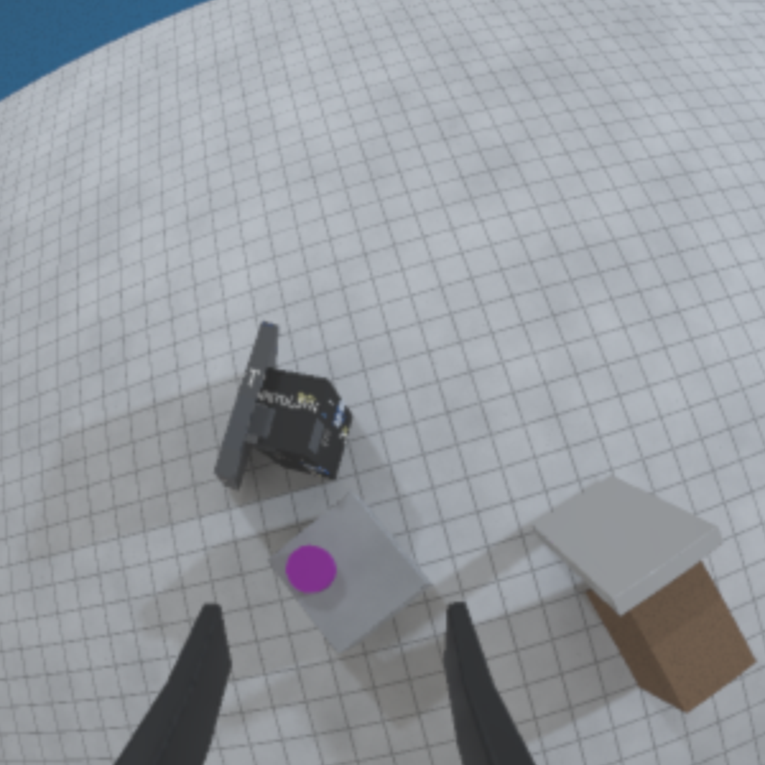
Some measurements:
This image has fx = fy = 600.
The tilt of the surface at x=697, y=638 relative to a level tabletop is 0 degrees.
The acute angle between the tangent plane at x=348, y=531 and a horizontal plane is 0 degrees.
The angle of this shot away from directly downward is 22 degrees.
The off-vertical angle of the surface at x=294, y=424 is 90 degrees.
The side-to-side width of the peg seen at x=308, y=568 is 26 mm.
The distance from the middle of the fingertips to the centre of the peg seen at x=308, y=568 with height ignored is 56 mm.
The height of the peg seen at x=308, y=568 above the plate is 9 mm.
